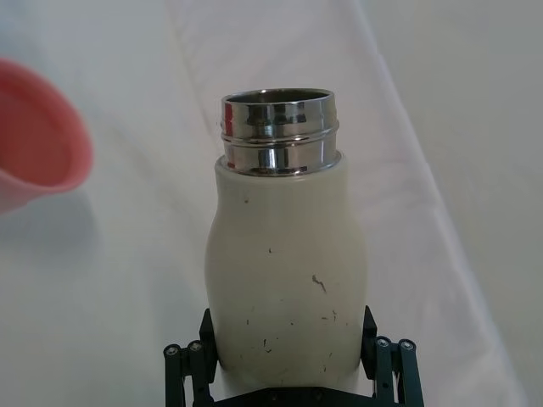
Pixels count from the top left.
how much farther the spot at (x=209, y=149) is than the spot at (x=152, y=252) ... 22.4 cm
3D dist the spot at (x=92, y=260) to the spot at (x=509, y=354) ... 56.9 cm
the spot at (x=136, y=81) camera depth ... 41.4 cm
